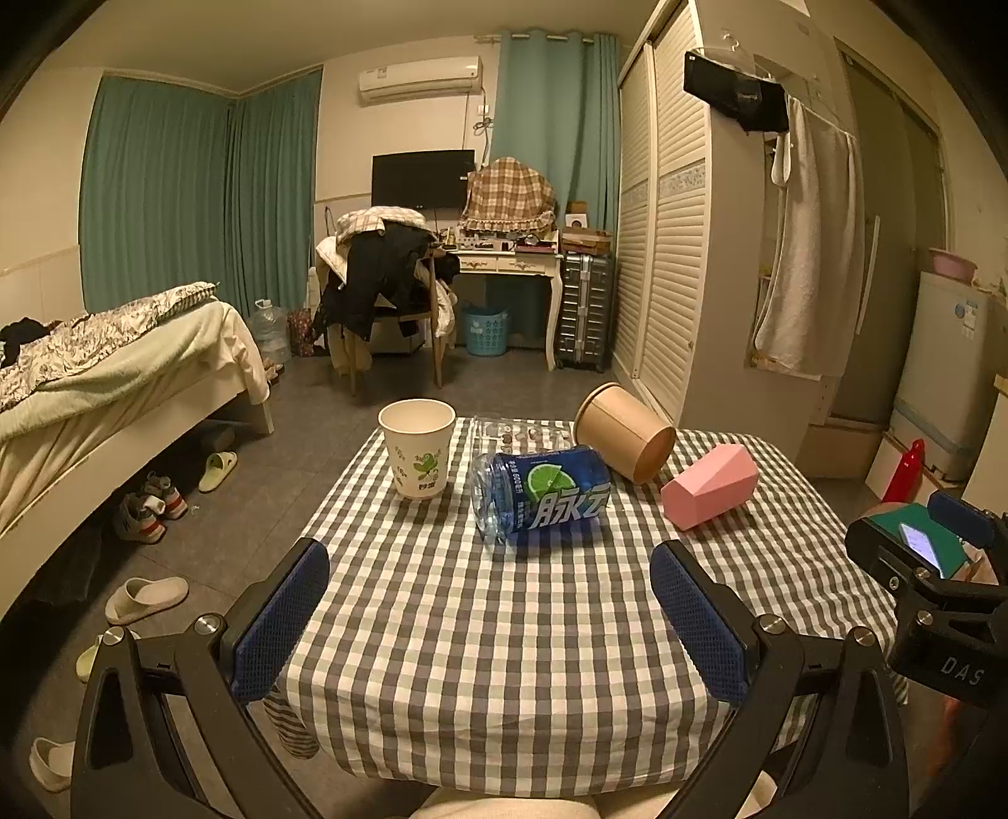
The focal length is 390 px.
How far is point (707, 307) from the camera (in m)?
1.023
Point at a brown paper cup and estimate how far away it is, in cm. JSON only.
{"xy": [623, 432], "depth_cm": 37.2}
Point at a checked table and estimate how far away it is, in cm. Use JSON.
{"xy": [504, 637], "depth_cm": 23.3}
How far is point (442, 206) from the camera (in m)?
2.297
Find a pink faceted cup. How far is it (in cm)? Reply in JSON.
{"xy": [710, 485], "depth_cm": 30.7}
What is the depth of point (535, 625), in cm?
24.1
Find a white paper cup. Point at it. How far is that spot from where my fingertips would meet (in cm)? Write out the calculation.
Where the fingertips would meet: at (488, 533), depth ≈ 13.1 cm
White paper cup: at (416, 447), depth ≈ 33.4 cm
Ahead = object depth − fingertip depth = 33.4 − 13.1 = 20.3 cm
Right of the fingertips ≈ -6.3 cm
Down from the fingertips ≈ -2.1 cm
Distance = √(ahead² + right² + down²) = √(20.3² + (-6.3)² + (-2.1)²) = 21.4 cm
